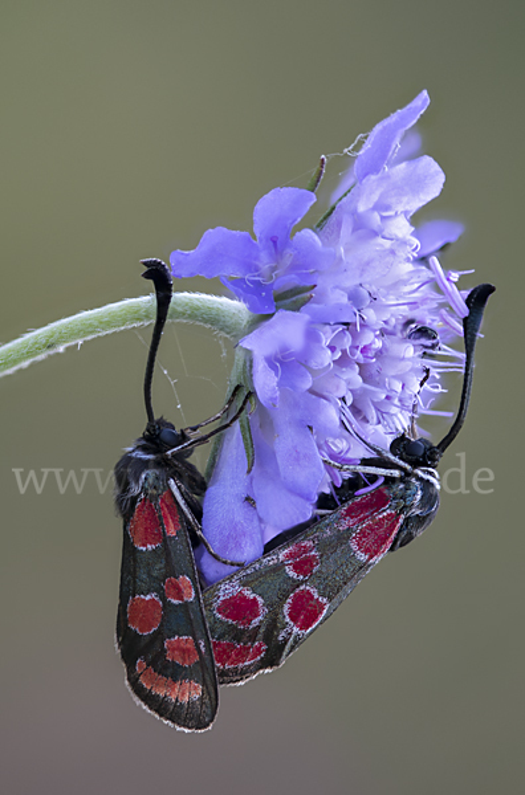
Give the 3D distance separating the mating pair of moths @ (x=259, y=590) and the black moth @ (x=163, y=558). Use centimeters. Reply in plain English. Close to 0.5 cm.
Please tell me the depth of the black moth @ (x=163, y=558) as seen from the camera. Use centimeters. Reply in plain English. The camera is 6.7 cm from the black moth @ (x=163, y=558).
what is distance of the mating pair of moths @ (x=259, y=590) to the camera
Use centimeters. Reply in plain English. Maybe 6.7 cm.
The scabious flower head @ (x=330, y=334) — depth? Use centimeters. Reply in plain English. Looks like 6.6 cm.
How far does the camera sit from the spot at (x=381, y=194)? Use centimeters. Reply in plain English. It's roughly 6.7 cm from the lens.
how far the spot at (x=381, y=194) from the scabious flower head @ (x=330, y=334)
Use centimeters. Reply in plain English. They're about 0.8 cm apart.
